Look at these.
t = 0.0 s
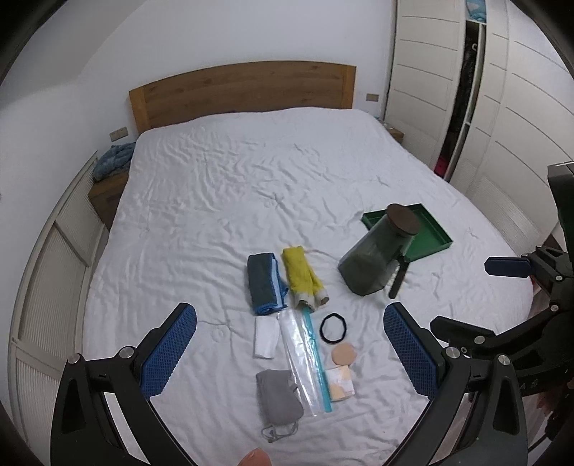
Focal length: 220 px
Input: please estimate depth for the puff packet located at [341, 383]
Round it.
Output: approx. 38 cm
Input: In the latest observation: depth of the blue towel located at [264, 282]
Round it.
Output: approx. 50 cm
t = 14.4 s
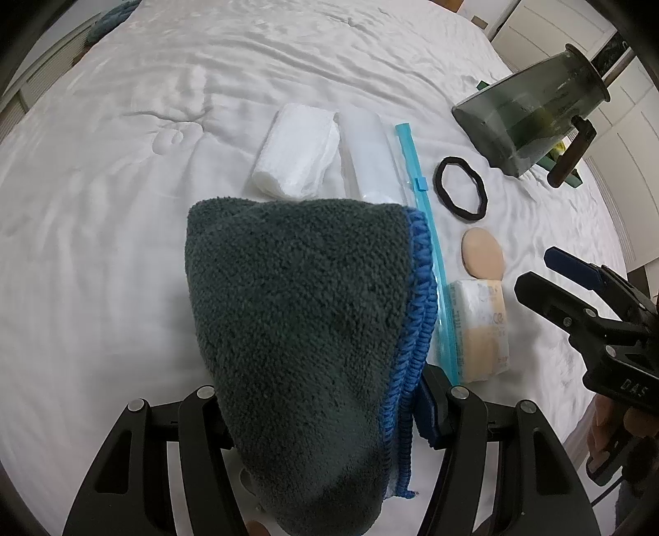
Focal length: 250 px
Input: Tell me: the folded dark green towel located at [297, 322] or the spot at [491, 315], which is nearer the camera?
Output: the folded dark green towel located at [297, 322]
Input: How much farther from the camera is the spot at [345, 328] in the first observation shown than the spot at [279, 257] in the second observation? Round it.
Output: 41 cm
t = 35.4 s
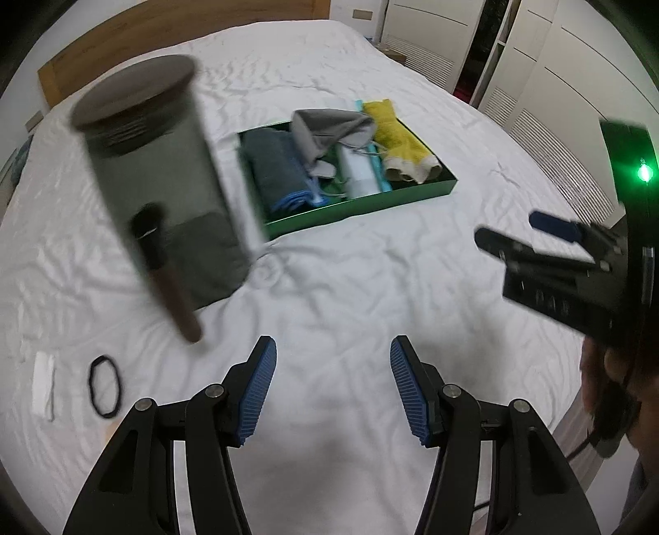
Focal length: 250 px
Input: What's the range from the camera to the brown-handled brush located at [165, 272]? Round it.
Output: approx. 13 cm
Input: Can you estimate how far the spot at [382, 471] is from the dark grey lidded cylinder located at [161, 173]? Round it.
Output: approx. 30 cm
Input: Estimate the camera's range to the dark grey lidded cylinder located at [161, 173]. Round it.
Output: approx. 12 cm
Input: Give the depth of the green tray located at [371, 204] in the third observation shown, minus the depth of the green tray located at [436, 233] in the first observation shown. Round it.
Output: -38 cm
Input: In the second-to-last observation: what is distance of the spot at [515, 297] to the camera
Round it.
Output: approx. 19 cm
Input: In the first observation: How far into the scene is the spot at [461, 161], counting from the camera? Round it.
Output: approx. 125 cm
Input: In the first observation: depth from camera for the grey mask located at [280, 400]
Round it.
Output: approx. 34 cm
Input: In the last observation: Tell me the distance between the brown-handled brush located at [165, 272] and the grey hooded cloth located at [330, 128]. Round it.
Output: approx. 31 cm
